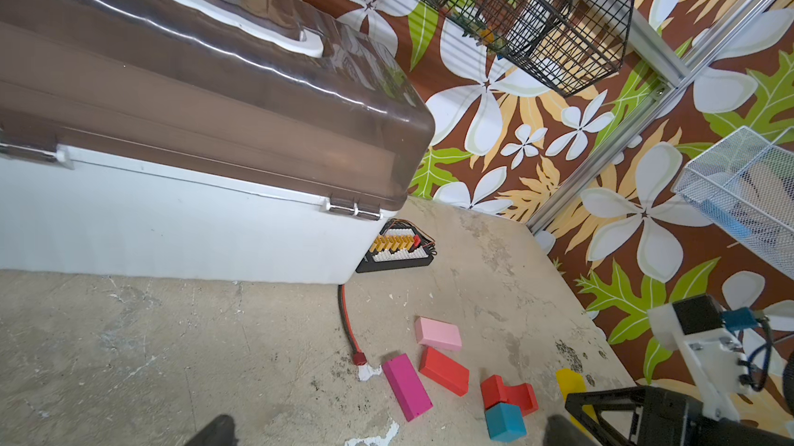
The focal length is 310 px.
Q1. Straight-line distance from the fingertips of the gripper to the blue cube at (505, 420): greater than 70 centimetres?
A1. no

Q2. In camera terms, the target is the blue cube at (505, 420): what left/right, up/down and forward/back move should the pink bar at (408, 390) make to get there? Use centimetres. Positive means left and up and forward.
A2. -10.8, -3.8, 1.6

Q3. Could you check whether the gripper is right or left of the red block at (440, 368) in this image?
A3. left

